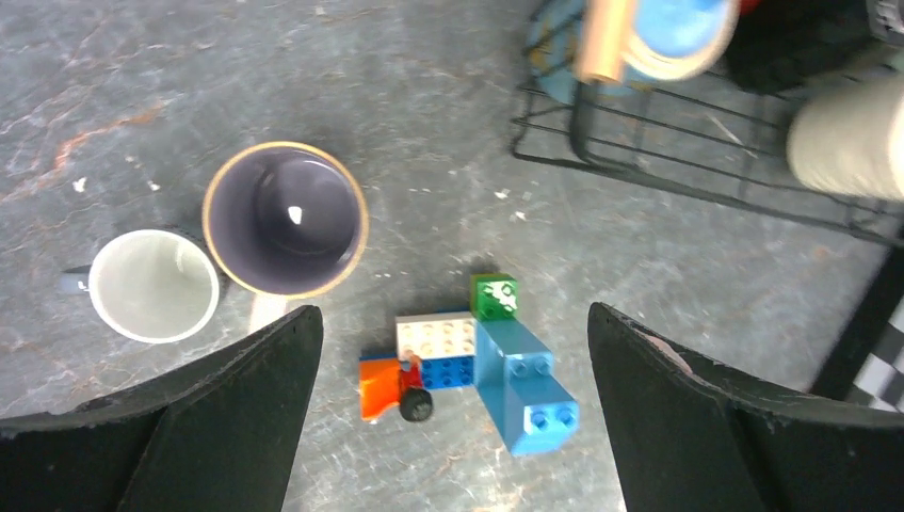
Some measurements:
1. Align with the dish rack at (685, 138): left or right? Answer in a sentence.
Compared with the jaws, the dish rack at (685, 138) is off to the right.
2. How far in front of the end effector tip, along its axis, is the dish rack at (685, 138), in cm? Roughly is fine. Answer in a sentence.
Looking down the gripper's axis, the fingertips are behind the dish rack at (685, 138) by 27cm.
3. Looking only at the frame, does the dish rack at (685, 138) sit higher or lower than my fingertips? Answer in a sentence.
The dish rack at (685, 138) is higher in the frame.
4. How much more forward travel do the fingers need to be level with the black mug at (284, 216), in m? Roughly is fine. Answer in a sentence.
The axial distance from the jaws to the black mug at (284, 216) is 0.17m.
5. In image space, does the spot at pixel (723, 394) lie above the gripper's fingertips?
No.
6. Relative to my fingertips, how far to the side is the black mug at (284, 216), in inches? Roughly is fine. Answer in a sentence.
The side offset from the fingertips to the black mug at (284, 216) works out to 5in left.
